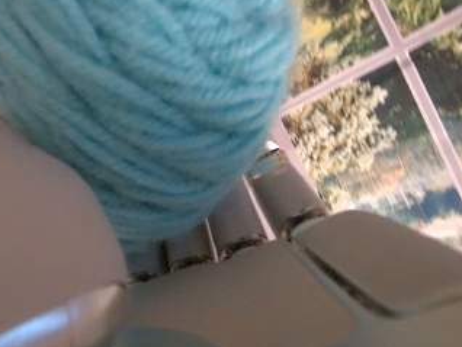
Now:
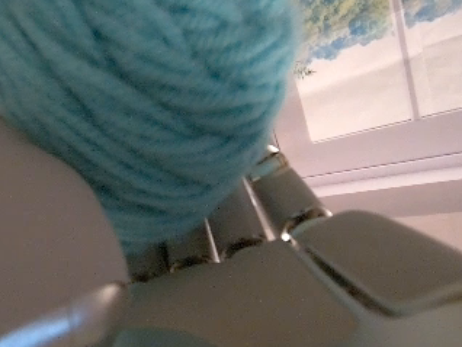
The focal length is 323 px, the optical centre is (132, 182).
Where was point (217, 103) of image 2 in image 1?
moved
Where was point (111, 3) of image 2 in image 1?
moved
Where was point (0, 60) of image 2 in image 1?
moved
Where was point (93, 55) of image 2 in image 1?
moved
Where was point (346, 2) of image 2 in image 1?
hidden
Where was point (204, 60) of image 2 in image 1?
moved
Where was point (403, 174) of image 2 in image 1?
out of view
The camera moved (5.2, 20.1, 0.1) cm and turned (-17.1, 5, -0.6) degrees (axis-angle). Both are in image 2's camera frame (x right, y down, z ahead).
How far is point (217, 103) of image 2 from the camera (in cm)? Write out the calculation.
Match in image 1: it moved, so can't triangulate
Depth ≈ 7.6 cm
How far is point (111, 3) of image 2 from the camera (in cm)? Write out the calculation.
Match in image 1: it moved, so can't triangulate
Depth ≈ 6.7 cm
